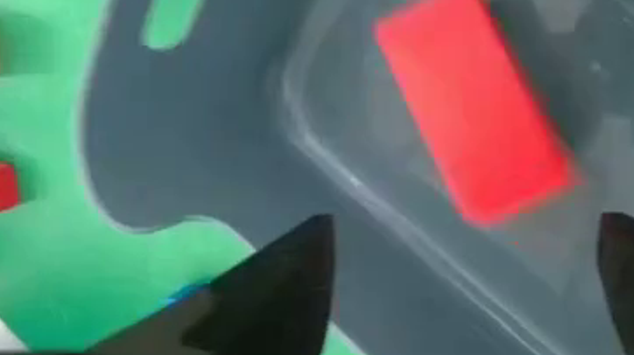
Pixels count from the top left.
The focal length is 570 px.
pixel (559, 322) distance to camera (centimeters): 18.8
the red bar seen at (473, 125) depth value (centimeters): 14.6
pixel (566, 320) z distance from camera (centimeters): 18.7
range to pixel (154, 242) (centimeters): 30.8
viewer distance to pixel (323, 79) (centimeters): 21.4
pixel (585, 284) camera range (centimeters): 17.9
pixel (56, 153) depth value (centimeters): 33.1
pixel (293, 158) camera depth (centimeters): 22.2
